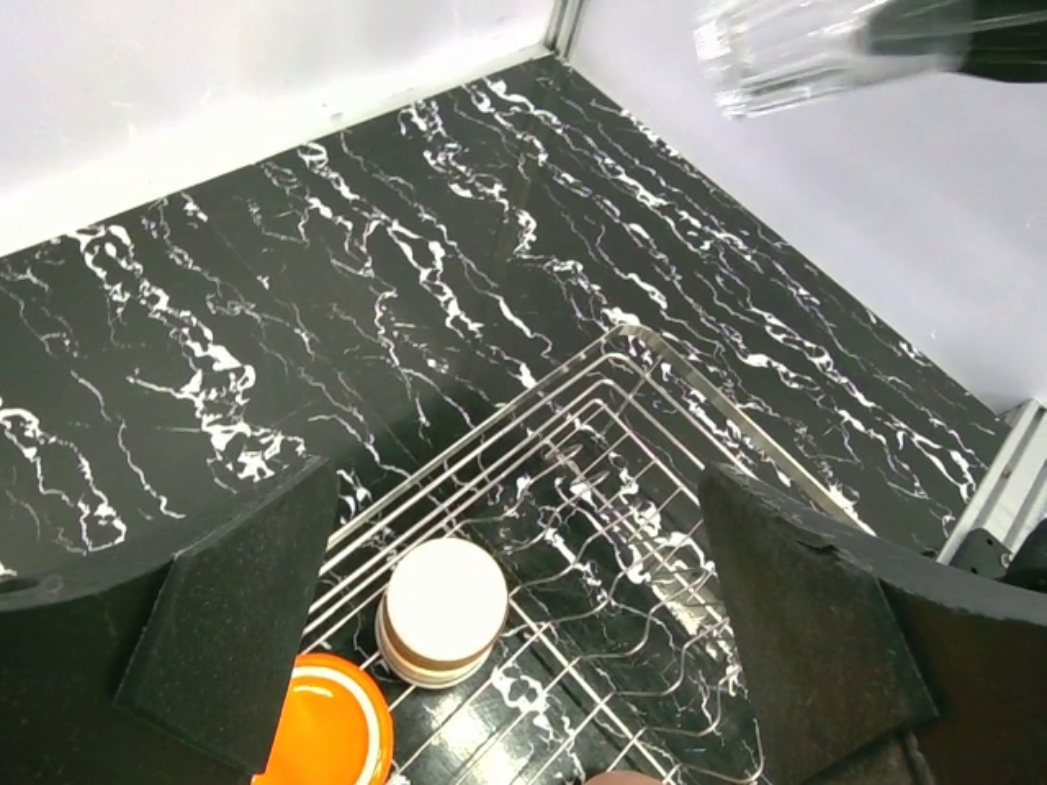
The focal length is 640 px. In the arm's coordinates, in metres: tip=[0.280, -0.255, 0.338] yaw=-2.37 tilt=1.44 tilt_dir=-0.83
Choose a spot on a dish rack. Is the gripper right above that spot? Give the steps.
Dish rack: at (612, 671)
Where the gripper would land: (427, 661)
Gap right in the image ≈ 0.140 m
Gap up in the image ≈ 0.019 m
Image right, in the arm's axes = (cos(yaw), sin(yaw)) = (cos(-2.37), sin(-2.37)) = (-0.717, -0.697)
Image up, in the arm's axes = (-sin(yaw), cos(yaw)) = (0.697, -0.717)
Move = gap right × image right + gap up × image up = 0.140 × (-0.717, -0.697) + 0.019 × (0.697, -0.717) = (-0.087, -0.111) m
Goal = tip + move = (0.280, -0.255) + (-0.087, -0.111) = (0.193, -0.366) m
Length of the move = √((-0.087)² + (-0.111)²) = 0.141 m
Lined up (within 0.02 m)? 0.141 ≥ 0.02, so no
